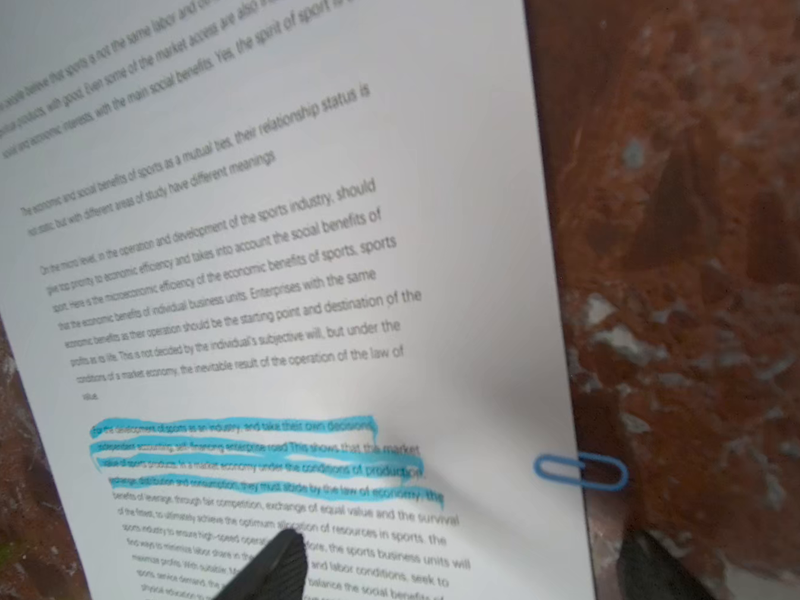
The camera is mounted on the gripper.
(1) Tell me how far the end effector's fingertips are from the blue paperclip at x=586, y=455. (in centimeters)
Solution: 3.6 centimeters
